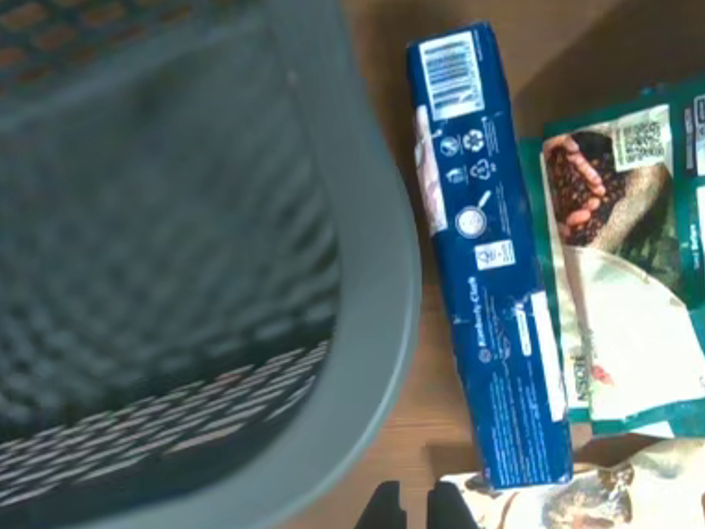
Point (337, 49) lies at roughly 14.5 cm from the camera.
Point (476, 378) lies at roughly 34.1 cm from the camera.
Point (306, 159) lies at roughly 41.3 cm from the camera.
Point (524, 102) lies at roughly 40.4 cm from the camera.
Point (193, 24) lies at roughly 42.8 cm from the camera.
